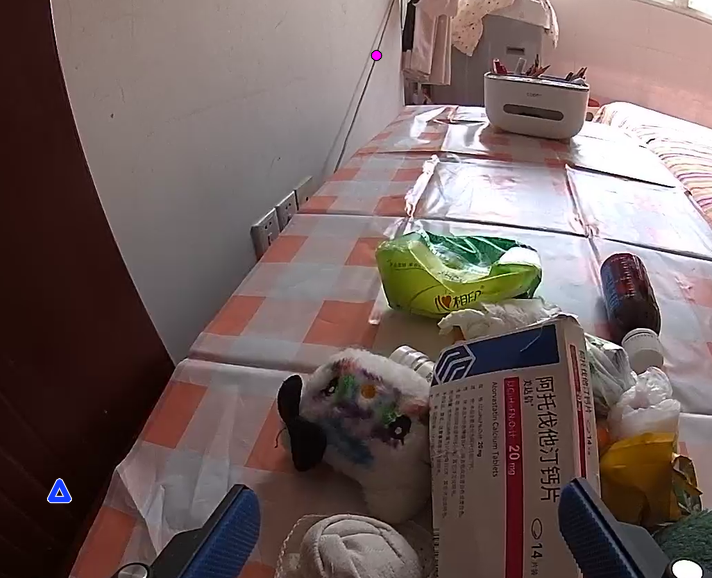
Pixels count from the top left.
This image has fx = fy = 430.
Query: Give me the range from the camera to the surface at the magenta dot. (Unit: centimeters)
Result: 118.0 cm
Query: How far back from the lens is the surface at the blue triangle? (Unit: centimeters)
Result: 20.3 cm
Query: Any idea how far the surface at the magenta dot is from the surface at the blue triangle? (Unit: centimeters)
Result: 131.5 cm
